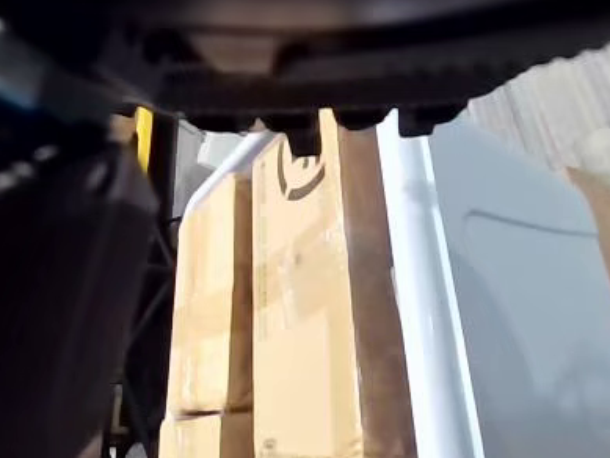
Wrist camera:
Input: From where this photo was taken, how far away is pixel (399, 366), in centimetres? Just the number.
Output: 27.4
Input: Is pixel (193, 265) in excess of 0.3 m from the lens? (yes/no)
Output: yes
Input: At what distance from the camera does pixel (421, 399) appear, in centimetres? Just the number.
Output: 23.7
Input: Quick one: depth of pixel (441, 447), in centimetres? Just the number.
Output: 22.9
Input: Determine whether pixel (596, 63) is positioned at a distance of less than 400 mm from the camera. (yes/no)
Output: no
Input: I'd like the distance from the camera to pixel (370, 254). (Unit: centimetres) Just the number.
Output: 29.6
